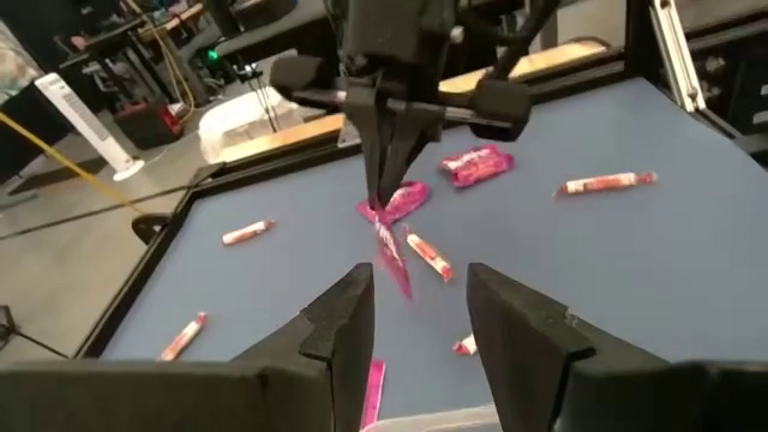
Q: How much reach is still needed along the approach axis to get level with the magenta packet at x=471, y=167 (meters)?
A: 0.381m along the approach axis.
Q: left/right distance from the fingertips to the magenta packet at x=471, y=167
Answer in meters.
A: Close to 0.093m to the right.
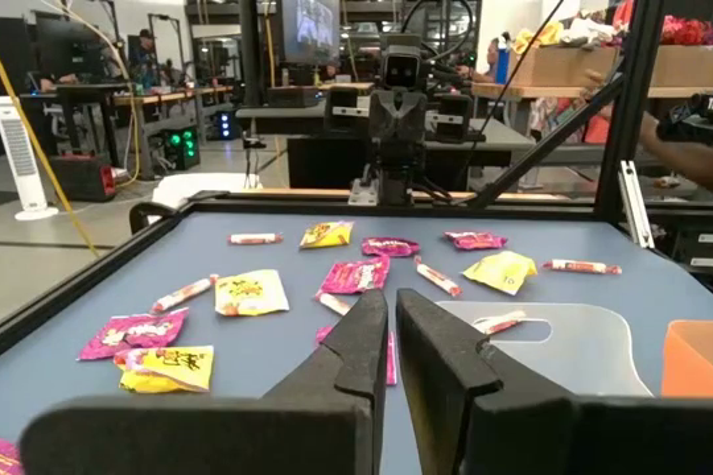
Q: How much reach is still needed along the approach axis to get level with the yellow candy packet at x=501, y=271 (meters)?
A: 0.367m along the approach axis.
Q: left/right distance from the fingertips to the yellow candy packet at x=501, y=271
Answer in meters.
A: Close to 0.166m to the right.
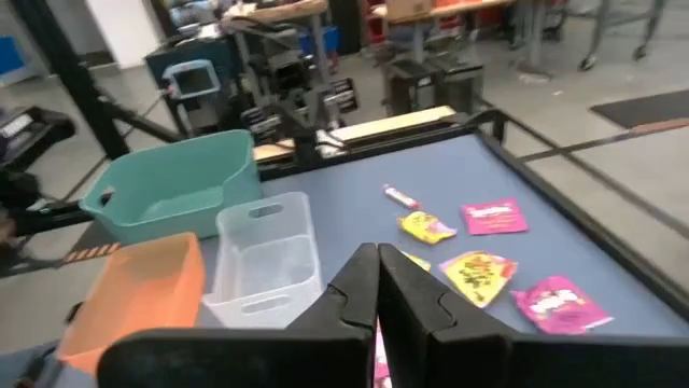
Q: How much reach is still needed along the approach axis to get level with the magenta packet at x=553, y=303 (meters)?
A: 0.237m along the approach axis.
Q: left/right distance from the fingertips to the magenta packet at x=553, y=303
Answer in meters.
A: Close to 0.229m to the right.
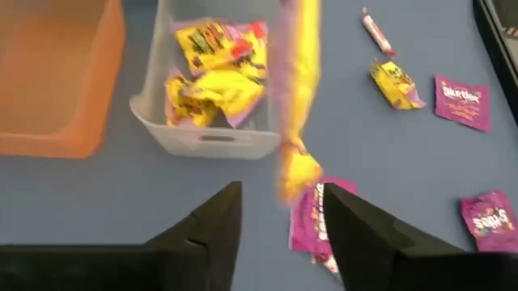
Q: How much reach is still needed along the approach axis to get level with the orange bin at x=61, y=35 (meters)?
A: 0.221m along the approach axis.
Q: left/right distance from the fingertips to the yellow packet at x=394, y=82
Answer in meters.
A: Close to 0.161m to the right.
